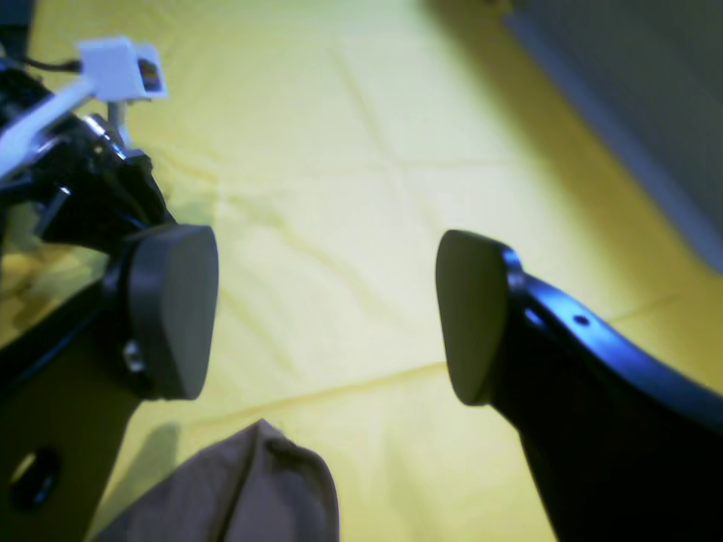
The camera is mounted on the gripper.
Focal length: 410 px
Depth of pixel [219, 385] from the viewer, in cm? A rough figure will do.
29 centimeters.
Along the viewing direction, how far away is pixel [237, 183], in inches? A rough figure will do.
15 inches.
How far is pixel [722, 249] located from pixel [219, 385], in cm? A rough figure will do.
56 centimeters.
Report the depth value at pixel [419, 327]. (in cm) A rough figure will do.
36 centimeters.
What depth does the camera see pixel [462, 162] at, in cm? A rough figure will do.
48 centimeters.
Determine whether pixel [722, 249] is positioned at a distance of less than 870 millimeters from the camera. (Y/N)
Y.
